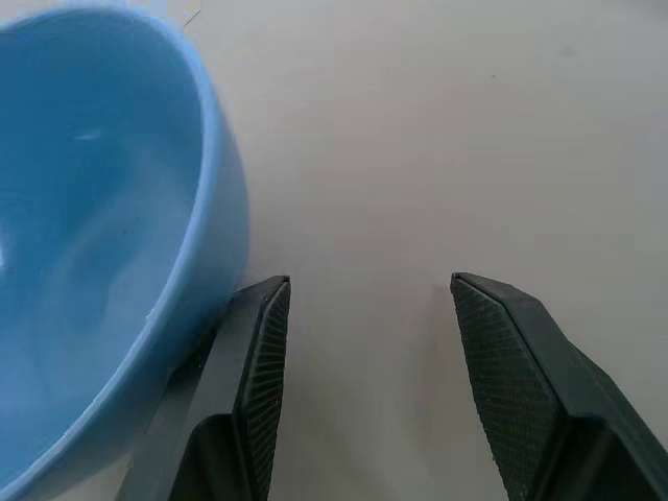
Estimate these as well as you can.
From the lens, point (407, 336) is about 105 millimeters away.
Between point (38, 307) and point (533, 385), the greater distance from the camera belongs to point (38, 307).
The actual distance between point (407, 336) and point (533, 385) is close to 45 millimeters.
